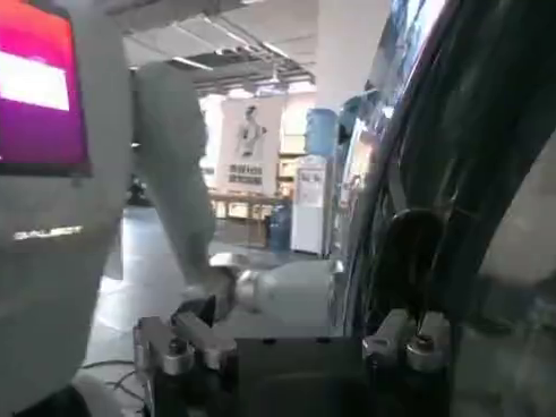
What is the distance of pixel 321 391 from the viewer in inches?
4.91

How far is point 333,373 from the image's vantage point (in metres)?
0.13

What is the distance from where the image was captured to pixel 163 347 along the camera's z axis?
132 mm

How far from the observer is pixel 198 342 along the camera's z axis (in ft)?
0.46
